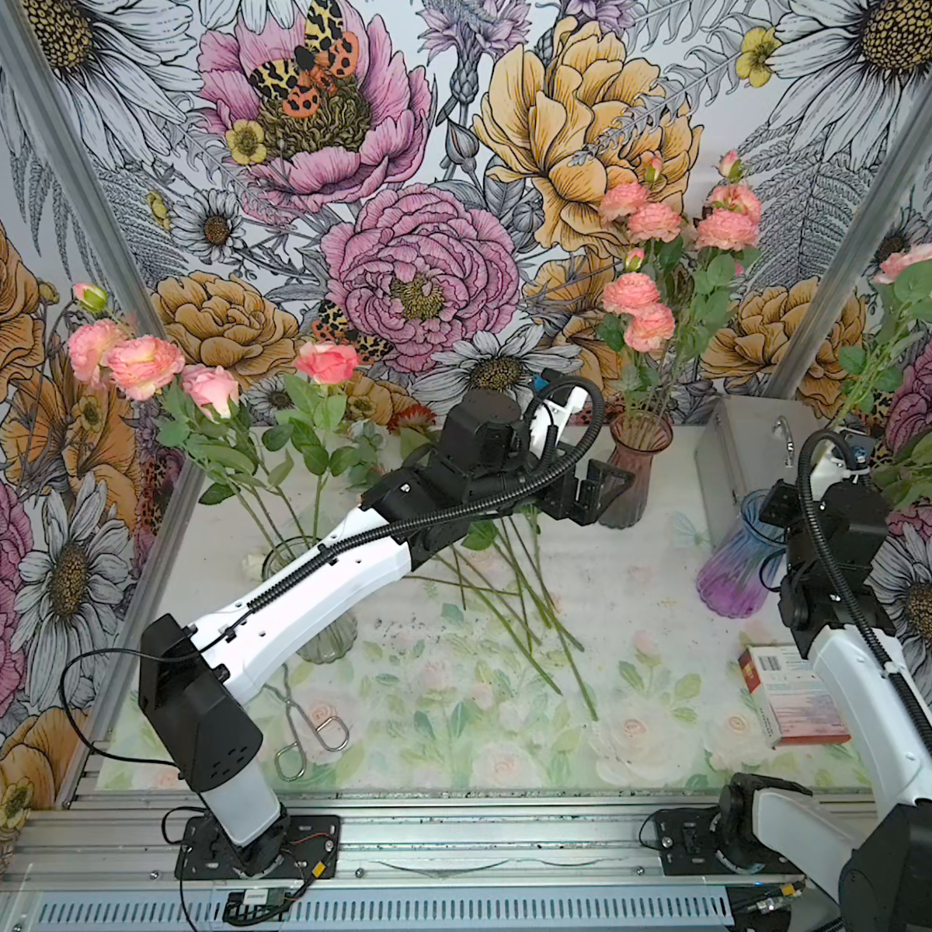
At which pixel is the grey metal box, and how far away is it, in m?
(744, 446), 1.001 m
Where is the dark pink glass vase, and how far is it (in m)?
(638, 434), 0.983 m
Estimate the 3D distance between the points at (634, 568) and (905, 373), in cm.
49.8
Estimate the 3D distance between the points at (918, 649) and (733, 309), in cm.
61.7
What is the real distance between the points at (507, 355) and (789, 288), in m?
0.505
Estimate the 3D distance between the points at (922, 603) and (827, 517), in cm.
41.7
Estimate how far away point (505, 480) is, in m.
0.589
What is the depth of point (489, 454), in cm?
54.6
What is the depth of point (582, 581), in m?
1.015
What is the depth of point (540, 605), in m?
0.974
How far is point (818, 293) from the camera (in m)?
1.032
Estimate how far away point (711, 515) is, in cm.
108.8
